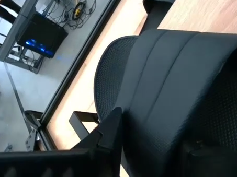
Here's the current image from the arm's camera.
(1) Can you confirm the slide at <183, 78> lies to the right of the end effector?
Solution: Yes.
(2) Per the end effector's camera, does it need to go up or down to point at the slide at <183, 78>? Answer in a sentence.
Solution: To line up on the slide at <183, 78>, the camera view shows the gripper should go up.
